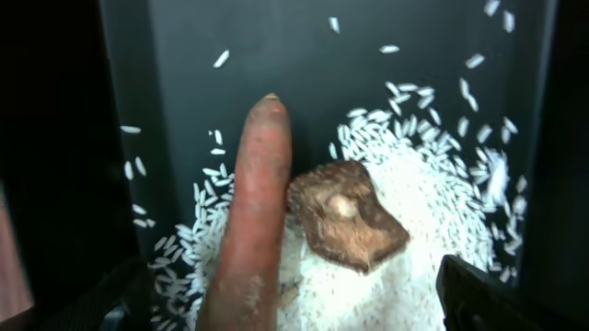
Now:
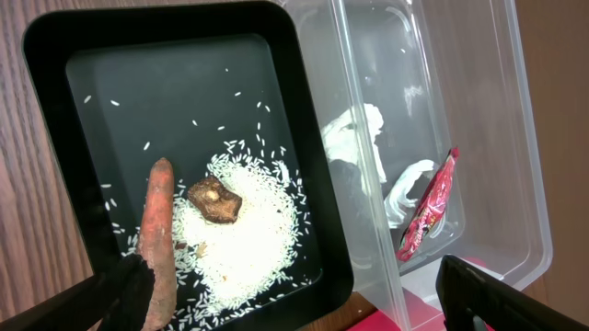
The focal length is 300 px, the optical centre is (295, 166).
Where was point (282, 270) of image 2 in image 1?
out of view
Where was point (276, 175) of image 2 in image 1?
[476, 181]
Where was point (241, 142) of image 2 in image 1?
[425, 91]
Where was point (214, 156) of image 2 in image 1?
[359, 113]
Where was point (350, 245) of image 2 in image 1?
out of view
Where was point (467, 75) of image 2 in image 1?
out of view
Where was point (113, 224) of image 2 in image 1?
[136, 209]
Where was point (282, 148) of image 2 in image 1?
[510, 125]
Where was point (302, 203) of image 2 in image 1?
[509, 252]
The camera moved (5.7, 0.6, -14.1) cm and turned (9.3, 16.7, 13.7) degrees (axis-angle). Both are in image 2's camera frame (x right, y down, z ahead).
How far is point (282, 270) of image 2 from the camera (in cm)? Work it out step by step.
In image 1: out of view, so can't triangulate
Depth by eye ≈ 28.1 cm
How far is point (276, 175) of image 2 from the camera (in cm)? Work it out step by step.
In image 1: (476, 181)
Lens distortion: small
Without the rotation = (476, 181) rotated by (-9.3, -16.7, -13.7) degrees = (378, 196)
Shift in x = 378 - 276 = 102 px
Pixels from centre = 378 - 295 = 83 px
Depth = (focal length · move right - pixels from centre · move ahead) / shift = (300 · 5.7 - 83 · (-14.1)) / 102 = (1710 - (-1170.3)) / 102 = 2880.3 / 102 = 28.2 cm
